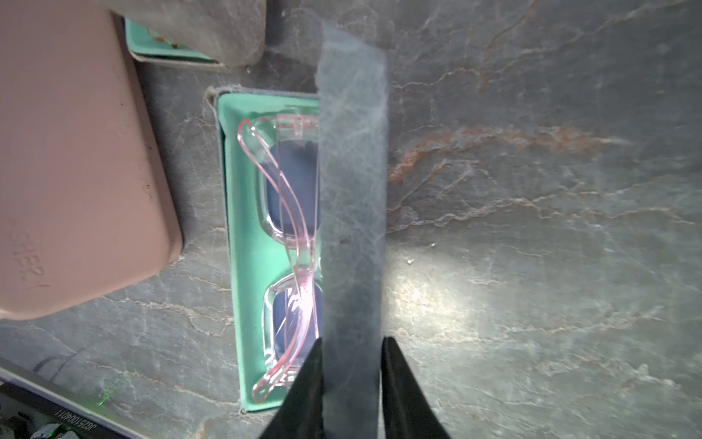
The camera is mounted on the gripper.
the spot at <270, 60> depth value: 136 millimeters
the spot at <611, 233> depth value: 121 millimeters
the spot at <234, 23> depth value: 101 millimeters
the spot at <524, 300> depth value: 135 millimeters
